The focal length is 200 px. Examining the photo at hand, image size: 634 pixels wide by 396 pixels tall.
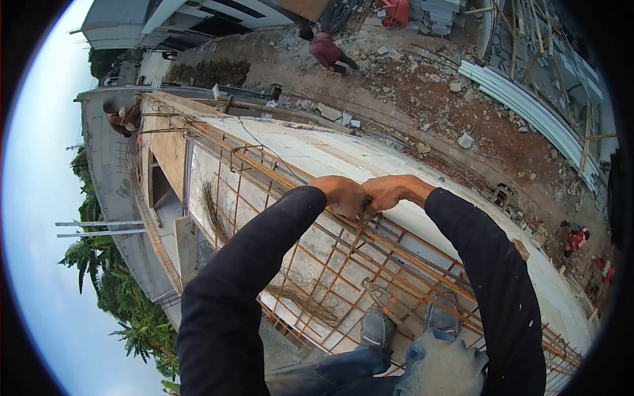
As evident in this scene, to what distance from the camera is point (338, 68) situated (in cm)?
396.0

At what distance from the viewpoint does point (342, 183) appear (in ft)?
0.989

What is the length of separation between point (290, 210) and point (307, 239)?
353 mm

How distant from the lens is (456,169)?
3198 millimetres

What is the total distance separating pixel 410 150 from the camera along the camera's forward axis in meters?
3.693

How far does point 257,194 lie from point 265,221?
1.530 feet

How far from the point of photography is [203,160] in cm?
87.7

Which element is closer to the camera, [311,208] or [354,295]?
[311,208]

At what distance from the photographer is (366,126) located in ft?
13.302

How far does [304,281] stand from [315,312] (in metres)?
0.122

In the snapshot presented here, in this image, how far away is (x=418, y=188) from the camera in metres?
0.303

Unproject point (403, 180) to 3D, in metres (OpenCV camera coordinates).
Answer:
(0.153, -0.034, 0.327)

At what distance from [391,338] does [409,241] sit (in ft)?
1.011

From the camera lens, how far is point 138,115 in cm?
224.2

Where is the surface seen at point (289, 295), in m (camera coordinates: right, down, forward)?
(-0.086, 0.324, 0.640)

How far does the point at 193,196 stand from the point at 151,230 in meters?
1.851

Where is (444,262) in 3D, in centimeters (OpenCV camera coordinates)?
(29.6, 14.2, 37.8)

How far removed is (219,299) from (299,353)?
330.5cm

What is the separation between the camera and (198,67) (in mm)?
7135
